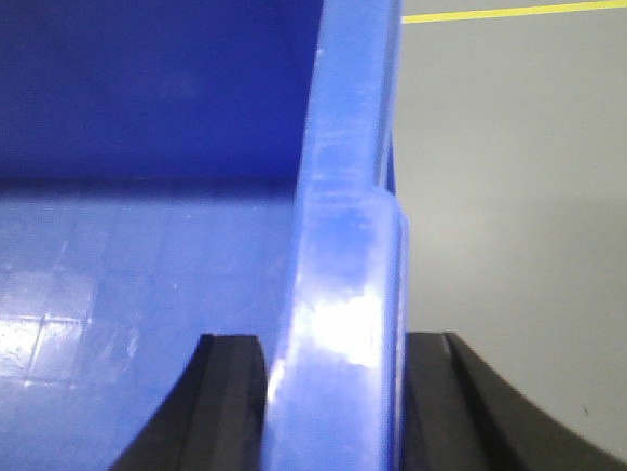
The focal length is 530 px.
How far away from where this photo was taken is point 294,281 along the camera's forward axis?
10.1cm

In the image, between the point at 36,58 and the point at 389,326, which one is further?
the point at 36,58

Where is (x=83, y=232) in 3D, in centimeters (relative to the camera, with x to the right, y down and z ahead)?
(-13.7, -0.2, 32.1)

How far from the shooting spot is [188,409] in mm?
89

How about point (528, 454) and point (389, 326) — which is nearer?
point (528, 454)

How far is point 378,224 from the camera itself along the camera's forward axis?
104 mm

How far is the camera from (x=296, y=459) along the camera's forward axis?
0.280ft

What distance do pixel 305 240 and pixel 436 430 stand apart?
4.2cm

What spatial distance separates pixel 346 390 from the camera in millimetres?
90

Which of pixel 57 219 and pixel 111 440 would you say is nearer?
pixel 111 440

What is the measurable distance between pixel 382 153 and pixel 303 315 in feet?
0.132

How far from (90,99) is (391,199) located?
0.210 meters

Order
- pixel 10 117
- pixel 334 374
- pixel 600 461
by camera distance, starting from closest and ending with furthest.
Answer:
1. pixel 600 461
2. pixel 334 374
3. pixel 10 117

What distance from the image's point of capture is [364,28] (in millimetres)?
128

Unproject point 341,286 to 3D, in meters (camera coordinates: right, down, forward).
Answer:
(0.005, 0.010, 0.099)

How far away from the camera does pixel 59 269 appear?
1.020ft

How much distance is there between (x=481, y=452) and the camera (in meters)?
0.081

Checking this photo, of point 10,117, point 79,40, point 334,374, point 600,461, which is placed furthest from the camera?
point 10,117

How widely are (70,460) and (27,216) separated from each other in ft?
0.493

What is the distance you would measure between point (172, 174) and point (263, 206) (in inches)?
2.41

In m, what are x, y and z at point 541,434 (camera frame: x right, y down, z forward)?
(0.032, 0.028, 0.077)

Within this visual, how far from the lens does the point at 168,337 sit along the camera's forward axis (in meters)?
0.281

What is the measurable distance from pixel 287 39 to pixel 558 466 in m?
0.187
